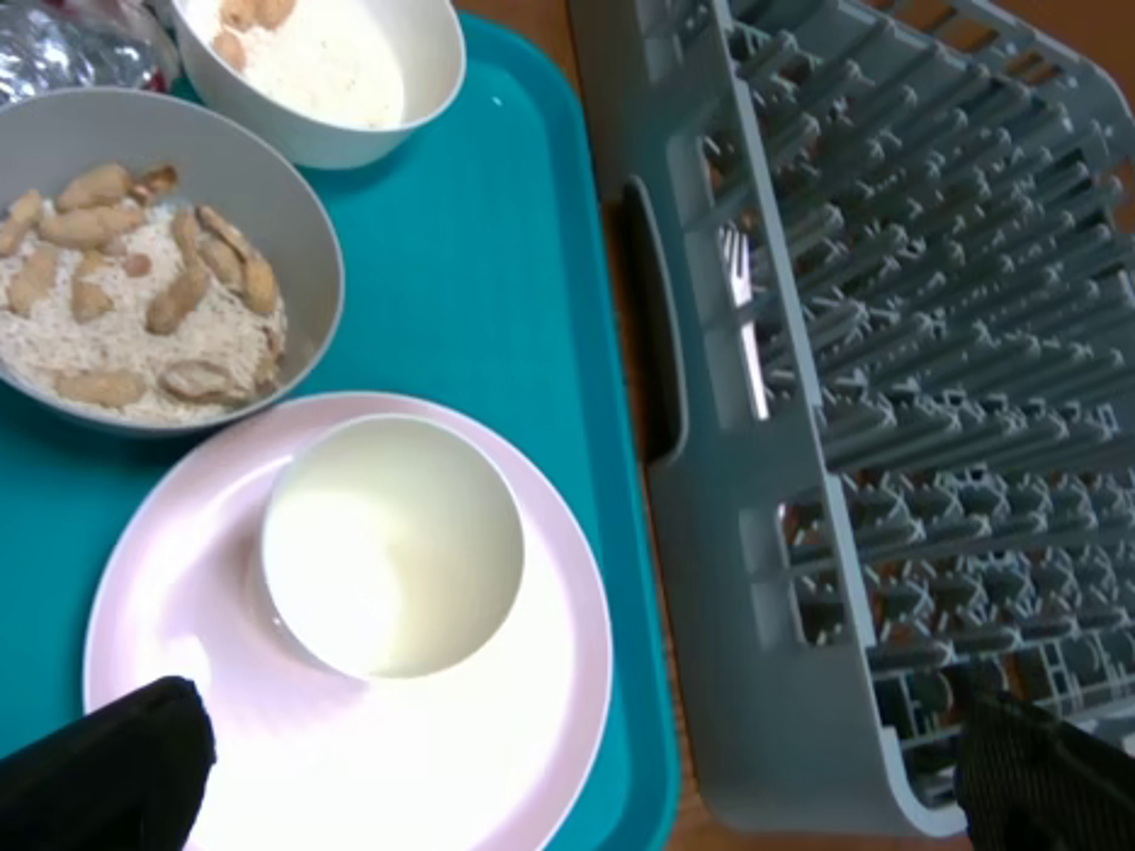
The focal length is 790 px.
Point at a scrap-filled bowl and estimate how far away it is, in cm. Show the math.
Position in the image: (154, 341)
Edge pixels: (54, 406), (202, 111)
Span in the image = sqrt((202 - 54)^2 + (406 - 111)^2) = 330 px
Real span: about 11.2 cm
Depth = focal length * real span / span in the image = 790 * 11.2 / 330 = 26.8 cm
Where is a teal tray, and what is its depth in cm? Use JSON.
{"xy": [477, 327], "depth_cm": 36.3}
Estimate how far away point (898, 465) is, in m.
0.476
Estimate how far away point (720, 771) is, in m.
0.342
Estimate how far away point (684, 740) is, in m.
0.357
